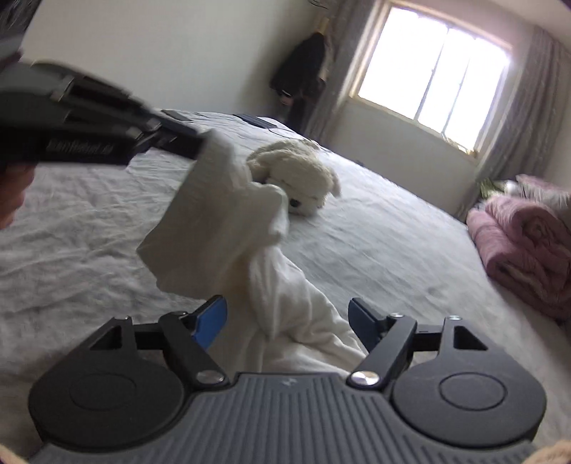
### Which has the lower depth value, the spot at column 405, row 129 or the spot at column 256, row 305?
the spot at column 256, row 305

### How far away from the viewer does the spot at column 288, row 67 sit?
about 2.17 m

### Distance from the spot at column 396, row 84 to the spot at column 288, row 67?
about 1.09 m

